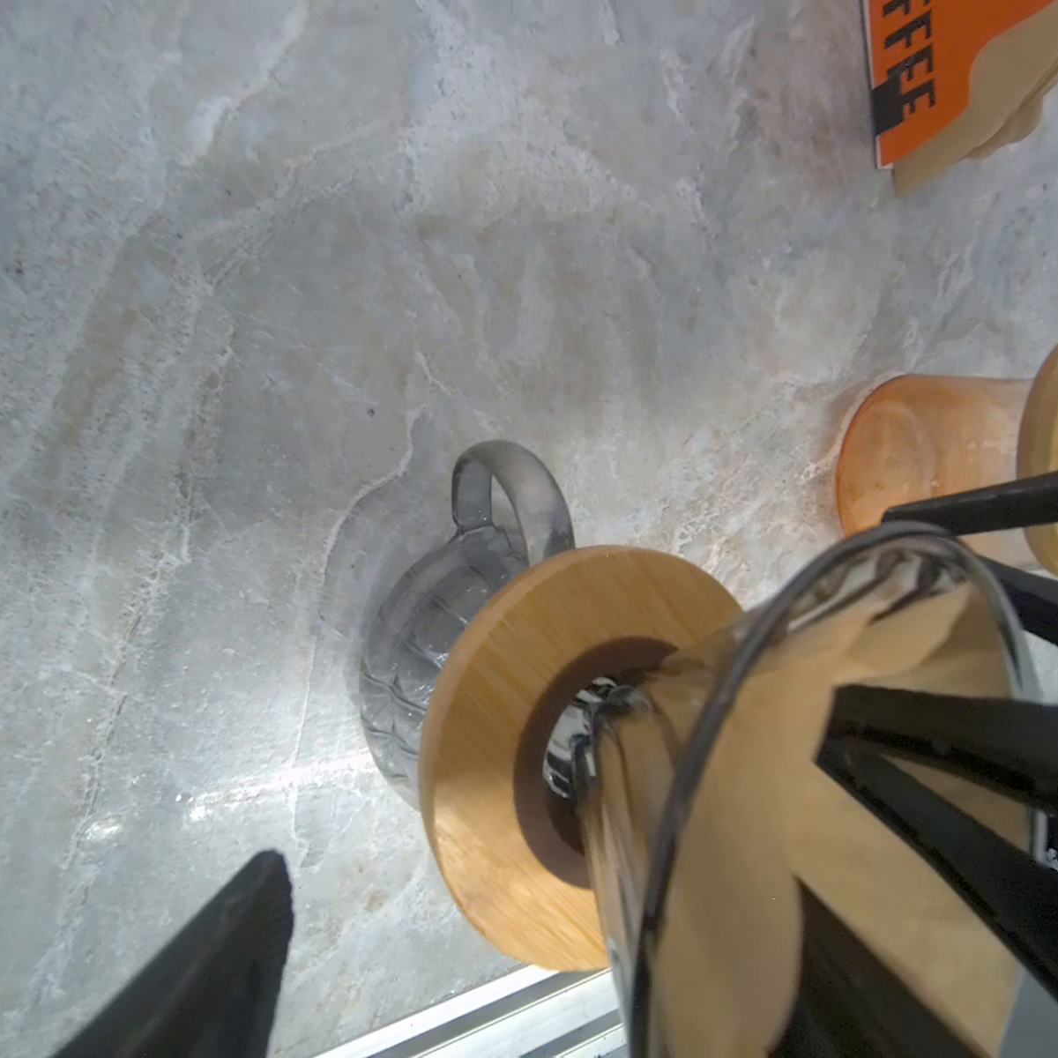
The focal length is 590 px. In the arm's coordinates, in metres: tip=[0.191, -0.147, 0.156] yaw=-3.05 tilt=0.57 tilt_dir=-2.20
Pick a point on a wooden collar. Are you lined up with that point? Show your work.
Wooden collar: pixel (514, 659)
Where the gripper would land: (446, 780)
Offset right in the picture ≈ 0.016 m
Offset up in the picture ≈ 0.024 m
Picture right, in the arm's axes = (cos(yaw), sin(yaw)) = (cos(-3.05), sin(-3.05)) = (-0.996, -0.091)
Picture up, in the arm's axes = (-sin(yaw), cos(yaw)) = (0.091, -0.996)
Move = offset right · picture right + offset up · picture up = 0.016 · (-0.996, -0.091) + 0.024 · (0.091, -0.996) = (-0.014, -0.025) m
Goal = tip + move = (0.191, -0.147) + (-0.014, -0.025) = (0.177, -0.172) m
Distance to move = √((-0.014)² + (-0.025)²) = 0.029 m
Lined up (within 0.02 m)? 0.029 ≥ 0.02, so no
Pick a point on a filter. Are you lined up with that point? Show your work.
Filter: pixel (743, 871)
Where the gripper would land: (446, 780)
Offset right in the picture ≈ 0.016 m
Offset up in the picture ≈ 0.016 m, after correcting for the viewing angle (in raw pixels, the point is below the landing spot)
Picture right, in the arm's axes = (cos(yaw), sin(yaw)) = (cos(-3.05), sin(-3.05)) = (-0.996, -0.091)
Picture up, in the arm's axes = (-sin(yaw), cos(yaw)) = (0.091, -0.996)
Move = offset right · picture right + offset up · picture up = 0.016 · (-0.996, -0.091) + 0.016 · (0.091, -0.996) = (-0.014, -0.017) m
Goal = tip + move = (0.191, -0.147) + (-0.014, -0.017) = (0.177, -0.164) m
Distance to move = √((-0.014)² + (-0.017)²) = 0.022 m
Lined up (within 0.02 m)? 0.022 ≥ 0.02, so no
